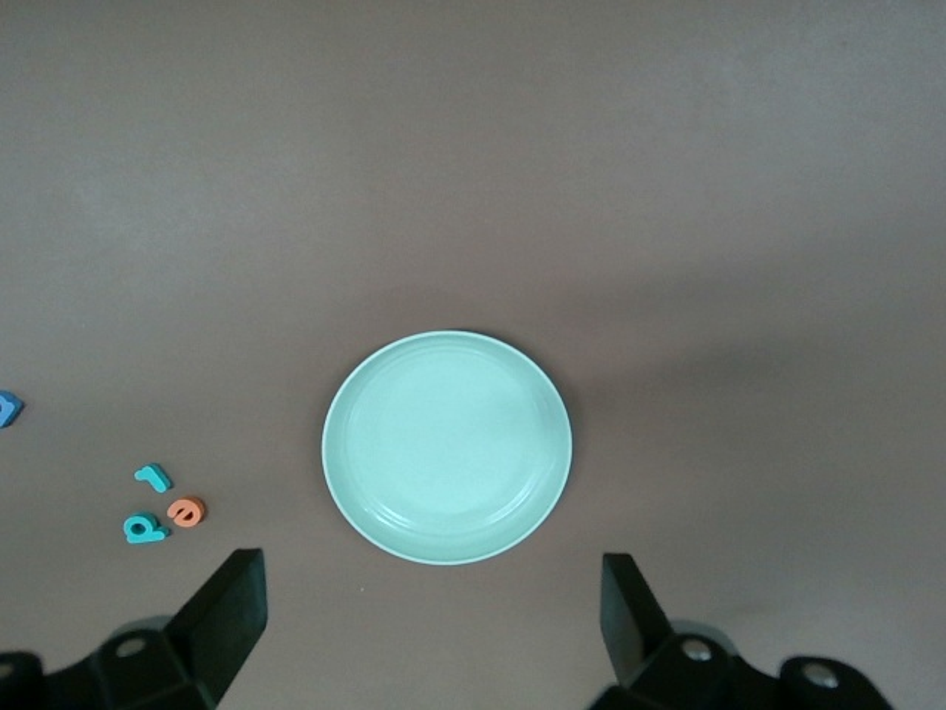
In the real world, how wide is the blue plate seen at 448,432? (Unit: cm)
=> 19.8 cm
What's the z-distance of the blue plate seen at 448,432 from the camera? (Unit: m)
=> 0.476 m
